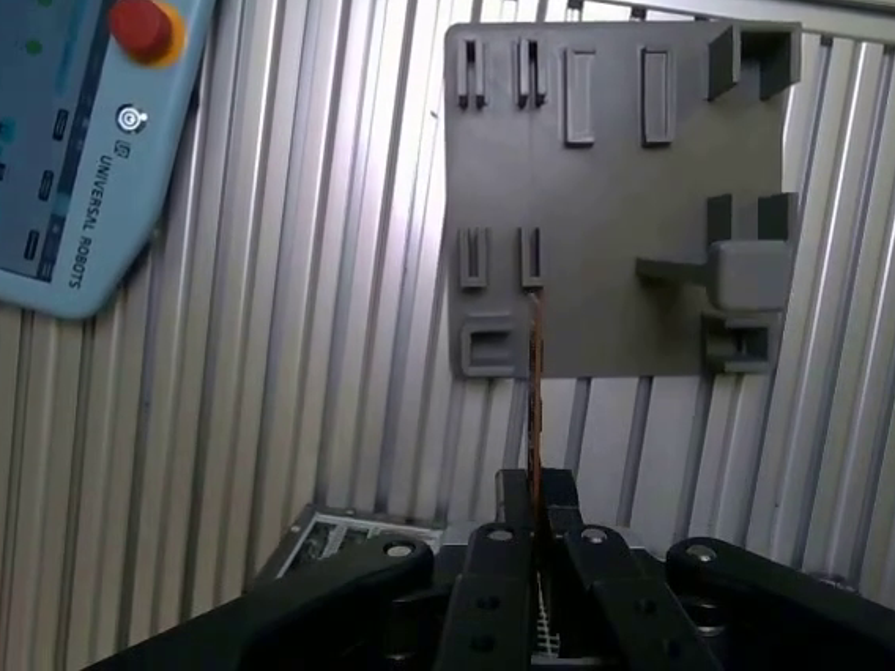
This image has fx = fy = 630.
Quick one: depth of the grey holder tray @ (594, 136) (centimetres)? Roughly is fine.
38

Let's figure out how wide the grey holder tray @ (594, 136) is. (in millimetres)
198

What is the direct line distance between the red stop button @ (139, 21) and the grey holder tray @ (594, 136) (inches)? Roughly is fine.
10

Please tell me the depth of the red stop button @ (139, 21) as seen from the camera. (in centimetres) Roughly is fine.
33

